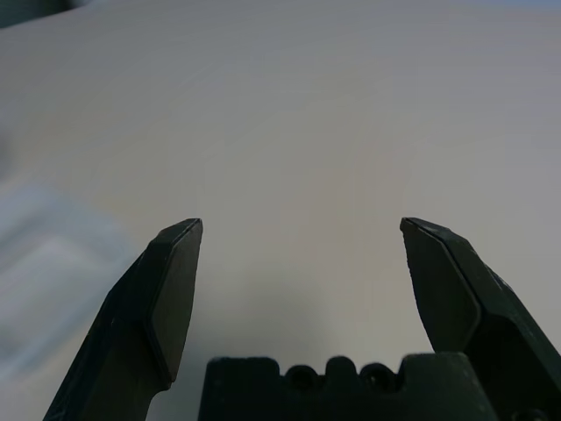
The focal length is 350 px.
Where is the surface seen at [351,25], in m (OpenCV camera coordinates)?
(0.161, -0.394, 0.731)

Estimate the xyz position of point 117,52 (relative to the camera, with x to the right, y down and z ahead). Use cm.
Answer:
(-30.1, -30.2, 65.3)

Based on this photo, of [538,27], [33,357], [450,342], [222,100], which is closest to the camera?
[450,342]

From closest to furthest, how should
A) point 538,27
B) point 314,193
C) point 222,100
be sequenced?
point 314,193
point 222,100
point 538,27

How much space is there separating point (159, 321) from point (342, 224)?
234 millimetres

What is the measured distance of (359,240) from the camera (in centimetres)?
28.6

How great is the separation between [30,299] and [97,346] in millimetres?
225

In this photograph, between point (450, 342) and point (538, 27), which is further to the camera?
point (538, 27)

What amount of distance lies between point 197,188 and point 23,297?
16.5cm

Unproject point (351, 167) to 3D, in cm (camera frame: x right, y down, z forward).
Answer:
(8.0, -4.4, 36.2)

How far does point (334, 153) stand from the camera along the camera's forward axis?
14.98 inches

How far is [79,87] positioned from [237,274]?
45.3cm

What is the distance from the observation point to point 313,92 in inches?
19.45

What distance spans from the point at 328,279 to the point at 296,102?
29.4 cm

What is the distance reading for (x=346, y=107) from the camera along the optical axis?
0.460 m

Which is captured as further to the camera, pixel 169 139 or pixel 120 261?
pixel 169 139

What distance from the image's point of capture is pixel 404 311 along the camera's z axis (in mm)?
239

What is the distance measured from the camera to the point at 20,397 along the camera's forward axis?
0.200 metres

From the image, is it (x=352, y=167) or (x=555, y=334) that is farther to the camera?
(x=352, y=167)

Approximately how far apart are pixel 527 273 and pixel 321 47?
521mm

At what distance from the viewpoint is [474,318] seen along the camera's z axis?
80 mm

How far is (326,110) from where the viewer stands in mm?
453

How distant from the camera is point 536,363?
6.8 cm
